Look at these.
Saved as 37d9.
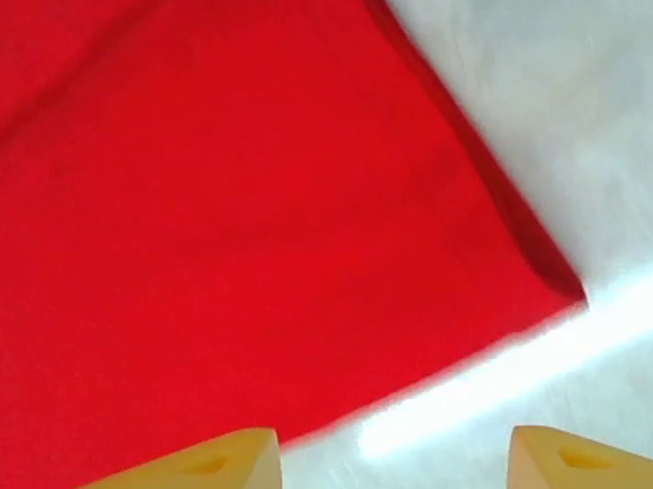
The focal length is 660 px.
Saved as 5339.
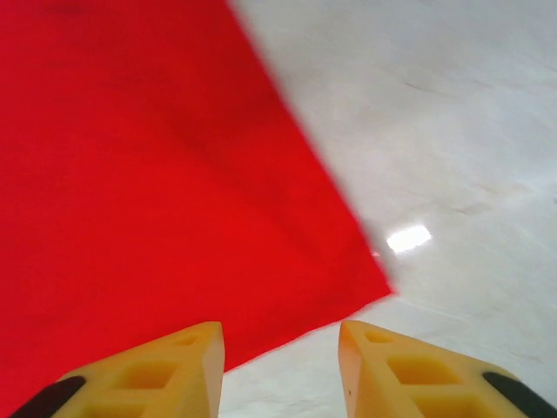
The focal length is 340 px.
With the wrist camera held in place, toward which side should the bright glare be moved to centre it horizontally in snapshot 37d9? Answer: left
